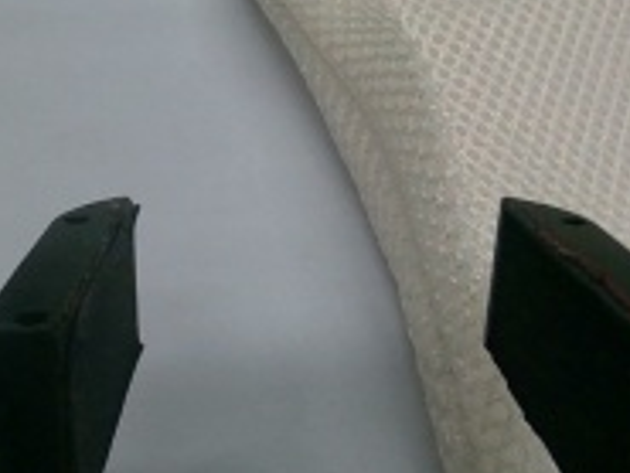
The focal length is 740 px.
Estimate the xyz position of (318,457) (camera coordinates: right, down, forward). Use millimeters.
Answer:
(0, 39, 132)

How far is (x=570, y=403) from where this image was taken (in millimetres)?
86

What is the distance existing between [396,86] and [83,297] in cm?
11.2

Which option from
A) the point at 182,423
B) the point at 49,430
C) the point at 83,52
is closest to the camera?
the point at 49,430

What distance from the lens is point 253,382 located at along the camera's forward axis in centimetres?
13.9

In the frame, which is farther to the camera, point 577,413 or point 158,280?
point 158,280

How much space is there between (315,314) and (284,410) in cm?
2.2

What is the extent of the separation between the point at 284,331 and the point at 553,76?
10.6 cm

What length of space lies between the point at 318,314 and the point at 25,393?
86 millimetres

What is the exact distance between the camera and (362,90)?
173mm

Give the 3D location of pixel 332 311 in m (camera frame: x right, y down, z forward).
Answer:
(0.003, 0.015, 0.150)

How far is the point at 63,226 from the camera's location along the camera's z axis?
0.292ft

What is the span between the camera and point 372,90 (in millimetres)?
172

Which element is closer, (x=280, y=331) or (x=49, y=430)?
(x=49, y=430)

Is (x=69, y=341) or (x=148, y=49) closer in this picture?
(x=69, y=341)

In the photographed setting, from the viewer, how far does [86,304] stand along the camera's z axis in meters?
0.075

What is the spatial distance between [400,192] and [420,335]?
3.3 centimetres

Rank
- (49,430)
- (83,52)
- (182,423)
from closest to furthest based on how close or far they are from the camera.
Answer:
(49,430) < (182,423) < (83,52)

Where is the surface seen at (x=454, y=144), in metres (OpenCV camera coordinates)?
(0.032, -0.022, 0.177)

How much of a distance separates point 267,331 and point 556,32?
12.1 centimetres

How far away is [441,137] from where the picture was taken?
6.44 inches

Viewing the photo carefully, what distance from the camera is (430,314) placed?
0.145 m

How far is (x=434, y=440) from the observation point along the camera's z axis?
0.451 ft
